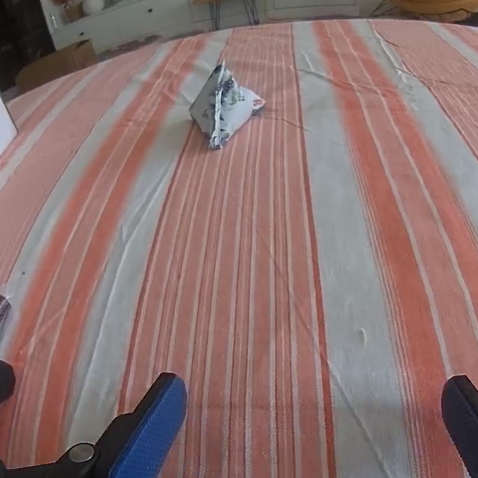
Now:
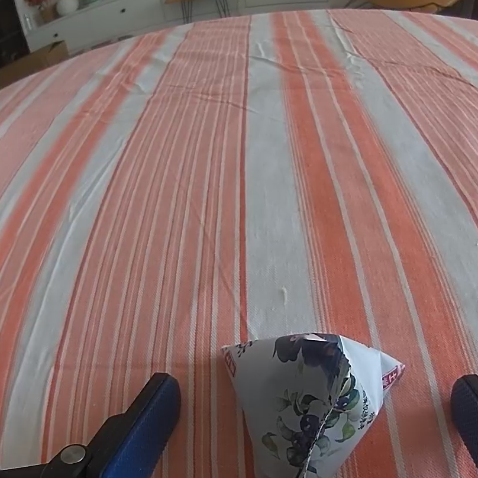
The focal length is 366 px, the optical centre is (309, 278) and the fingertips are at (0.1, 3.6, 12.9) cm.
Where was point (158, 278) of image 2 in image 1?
[229, 312]
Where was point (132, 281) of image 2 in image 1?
[201, 314]
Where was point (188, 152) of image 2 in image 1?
[248, 174]
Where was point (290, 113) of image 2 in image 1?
[349, 136]
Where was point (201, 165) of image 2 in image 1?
[264, 188]
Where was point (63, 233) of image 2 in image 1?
[117, 254]
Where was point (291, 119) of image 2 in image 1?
[351, 142]
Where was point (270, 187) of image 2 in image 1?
[338, 218]
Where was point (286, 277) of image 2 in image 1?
[364, 317]
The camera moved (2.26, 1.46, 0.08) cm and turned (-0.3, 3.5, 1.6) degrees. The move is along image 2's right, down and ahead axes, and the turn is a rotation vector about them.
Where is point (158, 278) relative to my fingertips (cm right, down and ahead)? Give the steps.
Same point in image 1: (229, 312)
Lens distortion: too large to triangulate
Depth by eye ≈ 14.5 cm
Right of the camera ≈ -6.4 cm
Down from the camera ≈ 0.0 cm
From the fingertips = (right, down, depth) - fingertips = (-6.4, 0.0, 14.5) - (0.1, 3.6, 12.9) = (-6.5, -3.6, 1.6) cm
Between the fingers? no
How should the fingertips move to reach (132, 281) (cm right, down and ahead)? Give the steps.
Same point in image 1: (201, 314)
Lens distortion: too large to triangulate
Depth by eye ≈ 14.5 cm
Right of the camera ≈ -7.7 cm
Down from the camera ≈ 0.2 cm
From the fingertips = (right, down, depth) - fingertips = (-7.7, 0.2, 14.5) - (0.1, 3.6, 12.9) = (-7.8, -3.4, 1.6) cm
Between the fingers? no
